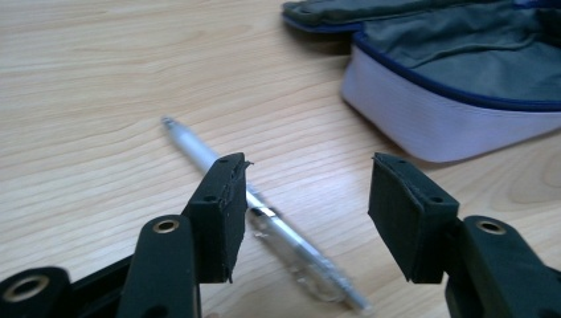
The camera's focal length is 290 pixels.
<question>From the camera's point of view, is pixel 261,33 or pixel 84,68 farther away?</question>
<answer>pixel 261,33</answer>
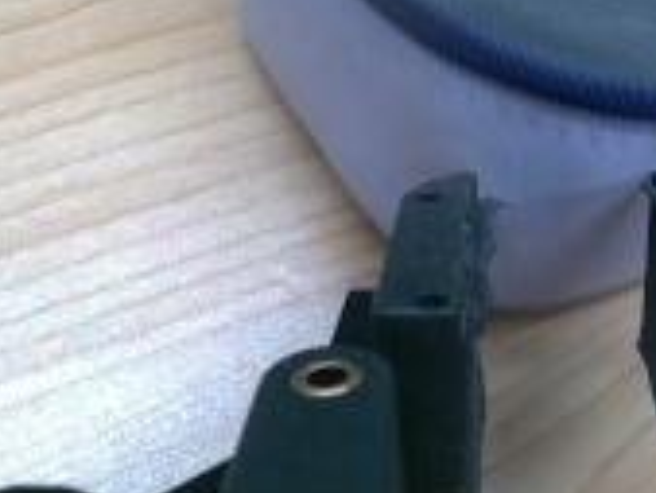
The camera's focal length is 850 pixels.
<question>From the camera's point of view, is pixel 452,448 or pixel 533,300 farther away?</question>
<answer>pixel 533,300</answer>
